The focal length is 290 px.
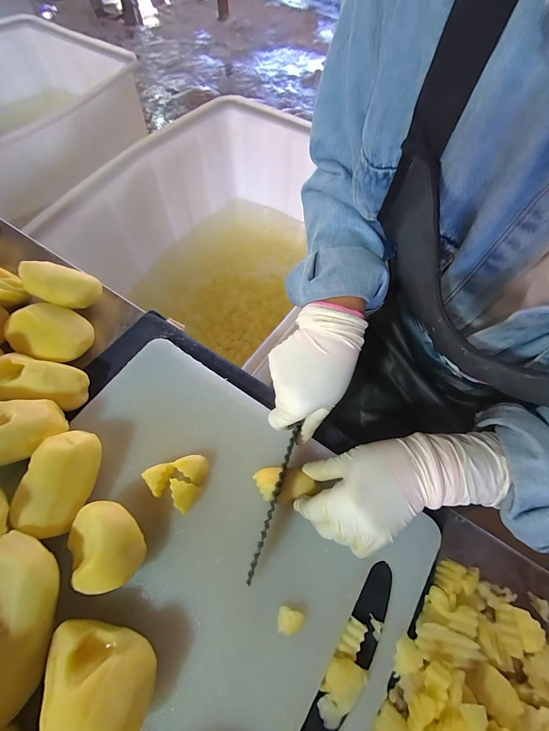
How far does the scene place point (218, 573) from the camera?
0.269 m

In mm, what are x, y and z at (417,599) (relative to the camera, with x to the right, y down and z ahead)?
(131, 215, 264)

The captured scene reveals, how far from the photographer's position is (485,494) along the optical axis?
0.768 ft

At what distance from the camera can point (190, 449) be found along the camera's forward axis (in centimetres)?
31.4

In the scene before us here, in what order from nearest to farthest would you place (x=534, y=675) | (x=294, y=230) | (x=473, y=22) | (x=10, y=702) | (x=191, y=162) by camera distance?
(x=473, y=22) → (x=10, y=702) → (x=534, y=675) → (x=191, y=162) → (x=294, y=230)

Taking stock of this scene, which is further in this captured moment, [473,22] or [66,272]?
[66,272]

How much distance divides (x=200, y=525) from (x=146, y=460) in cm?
8.8

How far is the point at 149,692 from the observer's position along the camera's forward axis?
0.217m

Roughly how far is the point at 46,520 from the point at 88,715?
13.6 cm

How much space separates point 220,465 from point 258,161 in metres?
1.070

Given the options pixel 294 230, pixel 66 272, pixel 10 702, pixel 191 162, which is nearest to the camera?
pixel 10 702

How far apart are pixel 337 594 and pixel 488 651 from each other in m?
0.136

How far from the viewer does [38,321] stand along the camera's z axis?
0.343 metres

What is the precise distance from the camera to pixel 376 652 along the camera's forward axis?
0.838 ft

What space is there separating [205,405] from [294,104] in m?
2.632

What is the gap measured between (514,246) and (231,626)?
1.187 ft

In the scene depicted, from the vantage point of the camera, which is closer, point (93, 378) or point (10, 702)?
point (10, 702)

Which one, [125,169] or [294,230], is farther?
[294,230]

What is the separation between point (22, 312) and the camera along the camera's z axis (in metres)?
0.348

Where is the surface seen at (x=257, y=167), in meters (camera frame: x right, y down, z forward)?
(-0.059, -0.700, 1.018)

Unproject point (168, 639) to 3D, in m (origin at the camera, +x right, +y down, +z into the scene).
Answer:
(-0.091, 0.235, 0.246)

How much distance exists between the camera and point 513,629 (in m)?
0.260

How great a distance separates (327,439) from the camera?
1.110 ft
